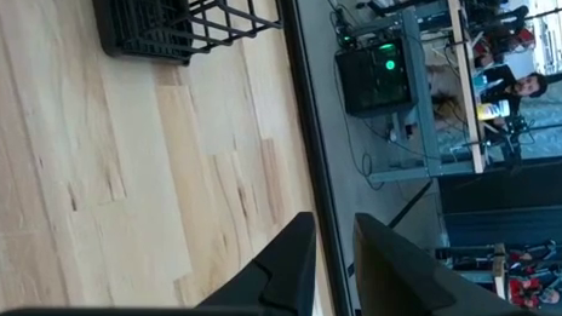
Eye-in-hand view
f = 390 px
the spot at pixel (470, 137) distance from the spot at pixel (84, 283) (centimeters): 295
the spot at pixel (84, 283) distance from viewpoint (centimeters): 24
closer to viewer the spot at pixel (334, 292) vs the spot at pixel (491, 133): spot at pixel (334, 292)
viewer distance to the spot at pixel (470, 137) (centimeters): 278
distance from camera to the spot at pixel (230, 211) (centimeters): 36
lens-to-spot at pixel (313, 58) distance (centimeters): 265
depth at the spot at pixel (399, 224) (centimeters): 373
